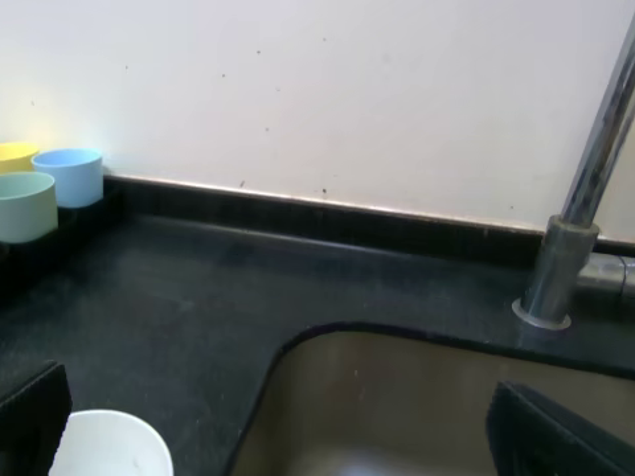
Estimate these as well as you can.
Question: Tell me the distance from the camera to pixel (296, 288).
Answer: 42.4 centimetres

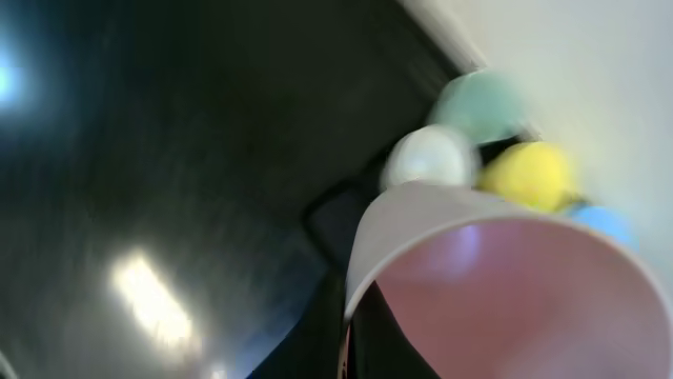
Question: Tell me the distance from the camera to pixel (400, 63).
Answer: 43.6 centimetres

